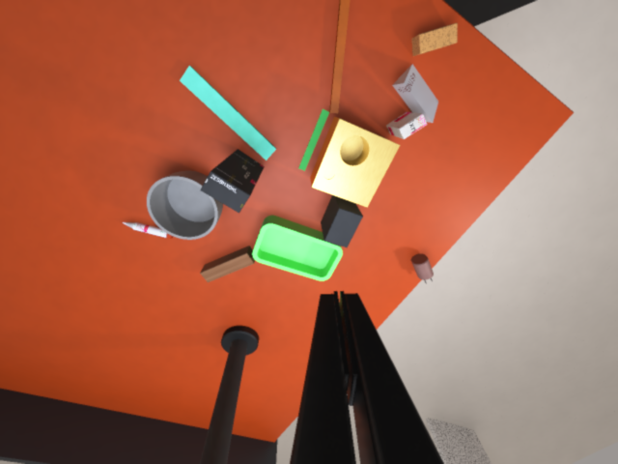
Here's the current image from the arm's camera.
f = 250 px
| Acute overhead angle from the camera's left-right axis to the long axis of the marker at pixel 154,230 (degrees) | 19 |
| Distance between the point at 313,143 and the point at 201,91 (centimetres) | 18.1 |
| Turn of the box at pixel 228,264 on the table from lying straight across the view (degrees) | 24 |
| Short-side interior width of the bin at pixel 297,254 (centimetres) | 7.1 |
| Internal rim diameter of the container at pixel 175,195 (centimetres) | 10.0 |
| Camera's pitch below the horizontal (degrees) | 62 |
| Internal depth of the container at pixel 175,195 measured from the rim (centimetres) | 5.1 |
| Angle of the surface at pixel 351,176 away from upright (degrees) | 90 |
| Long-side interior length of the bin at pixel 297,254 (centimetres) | 14.4 |
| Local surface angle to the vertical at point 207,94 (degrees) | 90 |
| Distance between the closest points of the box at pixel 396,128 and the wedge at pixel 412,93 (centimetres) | 0.7 |
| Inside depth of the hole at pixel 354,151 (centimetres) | 3.7 |
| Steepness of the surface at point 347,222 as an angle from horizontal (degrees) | 0 |
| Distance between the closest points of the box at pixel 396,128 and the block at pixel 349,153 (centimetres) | 0.9 |
